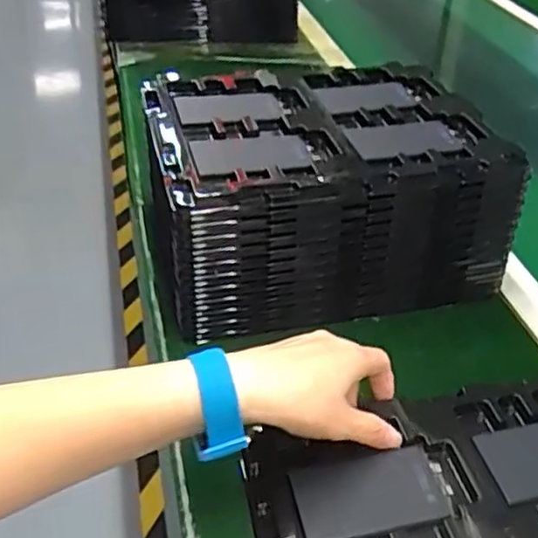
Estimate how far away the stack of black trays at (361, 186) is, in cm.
55.6
